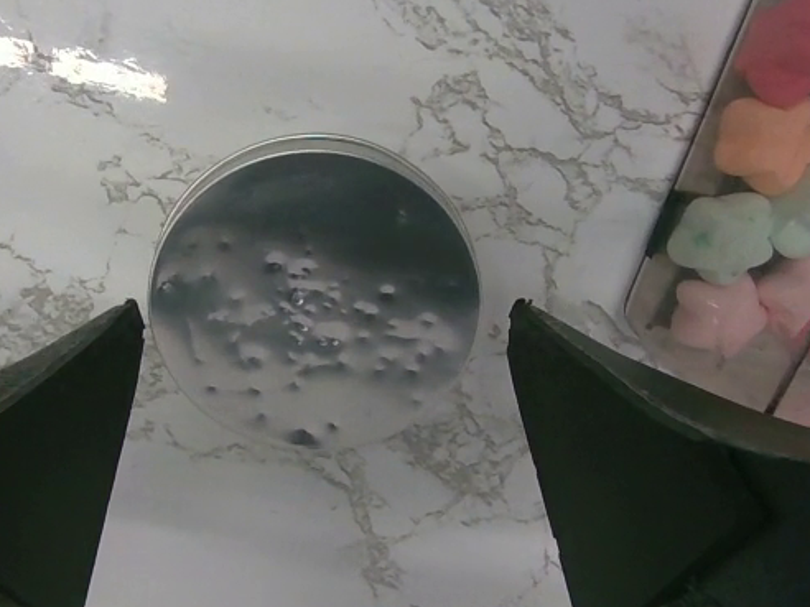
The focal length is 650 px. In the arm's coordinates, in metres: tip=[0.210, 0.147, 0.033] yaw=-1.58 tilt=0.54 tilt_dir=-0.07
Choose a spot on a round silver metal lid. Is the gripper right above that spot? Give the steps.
Round silver metal lid: at (313, 306)
Where the gripper would land: (323, 328)
Gap right in the image ≈ -0.002 m
Gap up in the image ≈ 0.008 m
Image right, in the arm's axes = (cos(yaw), sin(yaw)) = (cos(-1.58), sin(-1.58)) = (-0.009, -1.000)
Image up, in the arm's axes = (-sin(yaw), cos(yaw)) = (1.000, -0.009)
Move = gap right * image right + gap up * image up = -0.002 * (-0.009, -1.000) + 0.008 * (1.000, -0.009) = (0.008, 0.002) m
New position = tip + move = (0.210, 0.147) + (0.008, 0.002) = (0.218, 0.149) m
Distance to move = sqrt(0.008^2 + 0.002^2) = 0.008 m
Lined up (within 0.02 m)? 0.008 < 0.02, so yes
